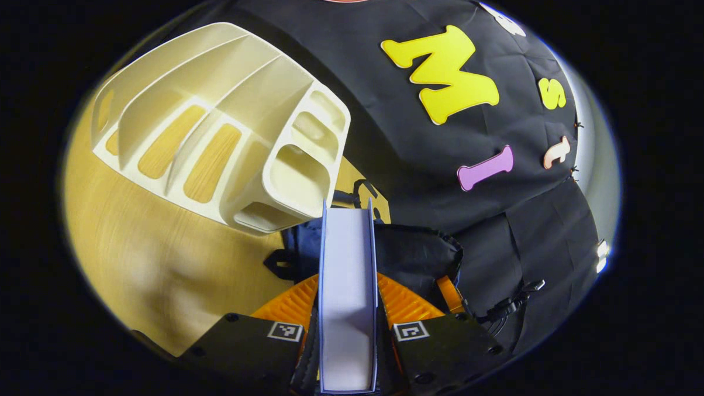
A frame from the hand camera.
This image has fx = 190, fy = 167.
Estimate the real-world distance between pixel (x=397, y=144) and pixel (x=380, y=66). 0.294 m.
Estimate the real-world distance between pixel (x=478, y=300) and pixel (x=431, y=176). 1.040 m.
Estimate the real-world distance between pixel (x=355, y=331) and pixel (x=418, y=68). 0.608 m.
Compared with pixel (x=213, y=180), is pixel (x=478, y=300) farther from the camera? Yes.
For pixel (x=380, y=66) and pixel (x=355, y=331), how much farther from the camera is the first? 0.293 m.
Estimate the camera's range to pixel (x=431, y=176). 0.688 m.
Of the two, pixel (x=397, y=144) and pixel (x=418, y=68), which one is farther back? Pixel (x=397, y=144).
